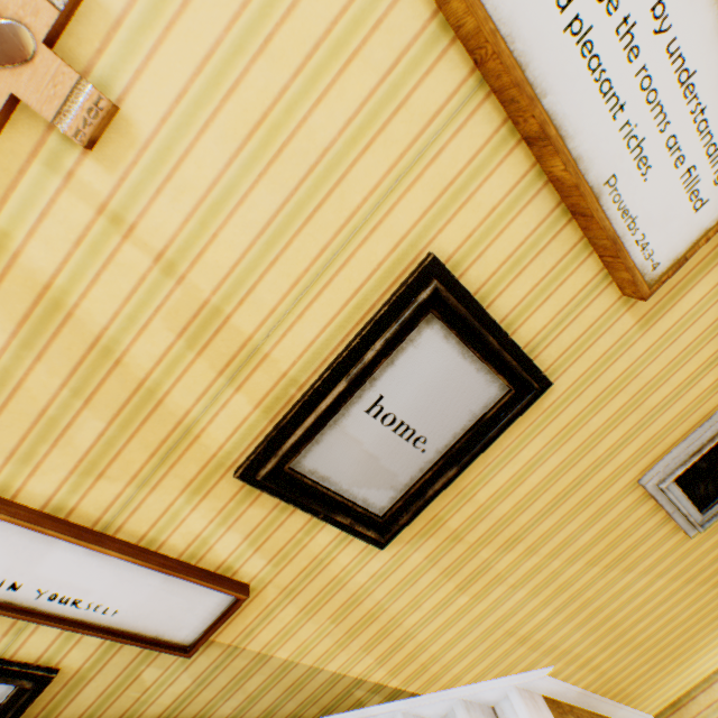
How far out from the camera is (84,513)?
1.22 metres

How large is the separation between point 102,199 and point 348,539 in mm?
1471

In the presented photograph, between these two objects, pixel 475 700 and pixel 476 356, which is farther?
pixel 475 700

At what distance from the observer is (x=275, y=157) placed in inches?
37.1

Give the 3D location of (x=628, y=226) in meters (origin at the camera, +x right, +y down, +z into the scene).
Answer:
(0.87, -0.43, 1.15)

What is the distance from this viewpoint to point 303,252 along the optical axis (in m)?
1.05

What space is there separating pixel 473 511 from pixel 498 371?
734 mm

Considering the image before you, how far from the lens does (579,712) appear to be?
109 inches

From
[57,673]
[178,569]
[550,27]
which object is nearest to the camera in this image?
[550,27]

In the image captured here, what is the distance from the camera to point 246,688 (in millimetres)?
1795

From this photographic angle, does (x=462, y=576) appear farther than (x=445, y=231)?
Yes

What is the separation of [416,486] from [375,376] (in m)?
0.54

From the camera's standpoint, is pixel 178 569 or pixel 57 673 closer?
pixel 178 569

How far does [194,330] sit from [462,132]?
3.16 ft

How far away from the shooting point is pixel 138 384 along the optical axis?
109 centimetres

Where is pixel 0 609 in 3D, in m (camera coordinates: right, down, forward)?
(-1.22, 0.86, 1.23)

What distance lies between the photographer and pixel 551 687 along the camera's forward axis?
2576mm

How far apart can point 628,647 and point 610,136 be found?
343 cm

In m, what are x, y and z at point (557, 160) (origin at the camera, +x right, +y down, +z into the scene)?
(0.57, -0.57, 1.03)

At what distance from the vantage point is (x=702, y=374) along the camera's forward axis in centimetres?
165

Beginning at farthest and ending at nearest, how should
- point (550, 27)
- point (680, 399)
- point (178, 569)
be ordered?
point (680, 399) > point (178, 569) > point (550, 27)

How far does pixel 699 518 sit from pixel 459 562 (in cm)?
150

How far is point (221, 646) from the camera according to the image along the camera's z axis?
5.36 ft
